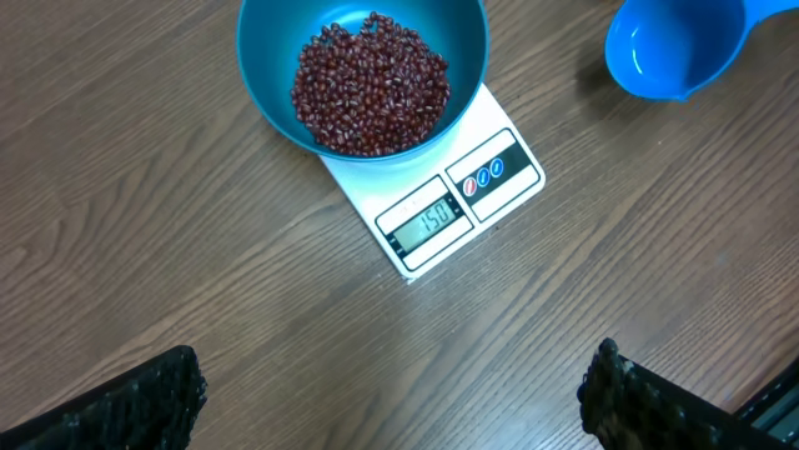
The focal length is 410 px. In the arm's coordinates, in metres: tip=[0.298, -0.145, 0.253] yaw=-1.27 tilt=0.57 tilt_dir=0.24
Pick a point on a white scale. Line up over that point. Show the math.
White scale: pixel (431, 198)
Where the gripper would land: (389, 298)
Gap right in the picture ≈ 0.034 m
Gap up in the picture ≈ 0.085 m
Picture right, in the arm's axes = (cos(yaw), sin(yaw)) = (cos(-1.27), sin(-1.27)) = (0.296, -0.955)
Picture up, in the arm's axes = (-sin(yaw), cos(yaw)) = (0.955, 0.296)
Move = gap right × picture right + gap up × picture up = 0.034 × (0.296, -0.955) + 0.085 × (0.955, 0.296) = (0.091, -0.007) m
Target = tip + move = (0.298, -0.145) + (0.091, -0.007) = (0.389, -0.152) m
Distance to move = √(0.091² + (-0.007)²) = 0.091 m
Lined up already (within 0.02 m)? 0.091 ≥ 0.02, so no
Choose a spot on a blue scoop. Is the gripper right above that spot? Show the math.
Blue scoop: pixel (676, 38)
Where the gripper would land: (389, 298)
Gap right in the picture ≈ 0.223 m
Gap up in the picture ≈ 0.207 m
Picture right, in the arm's axes = (cos(yaw), sin(yaw)) = (cos(-1.27), sin(-1.27)) = (0.296, -0.955)
Picture up, in the arm's axes = (-sin(yaw), cos(yaw)) = (0.955, 0.296)
Move = gap right × picture right + gap up × picture up = 0.223 × (0.296, -0.955) + 0.207 × (0.955, 0.296) = (0.264, -0.152) m
Target = tip + move = (0.298, -0.145) + (0.264, -0.152) = (0.562, -0.297) m
Distance to move = √(0.264² + (-0.152)²) = 0.305 m
Lined up (within 0.02 m)? 0.305 ≥ 0.02, so no
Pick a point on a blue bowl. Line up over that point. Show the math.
Blue bowl: pixel (279, 24)
Where the gripper would land: (389, 298)
Gap right in the picture ≈ -0.086 m
Gap up in the picture ≈ 0.206 m
Picture right, in the arm's axes = (cos(yaw), sin(yaw)) = (cos(-1.27), sin(-1.27)) = (0.296, -0.955)
Picture up, in the arm's axes = (-sin(yaw), cos(yaw)) = (0.955, 0.296)
Move = gap right × picture right + gap up × picture up = -0.086 × (0.296, -0.955) + 0.206 × (0.955, 0.296) = (0.171, 0.143) m
Target = tip + move = (0.298, -0.145) + (0.171, 0.143) = (0.469, -0.002) m
Distance to move = √(0.171² + 0.143²) = 0.223 m
Lined up already (within 0.02 m)? 0.223 ≥ 0.02, so no
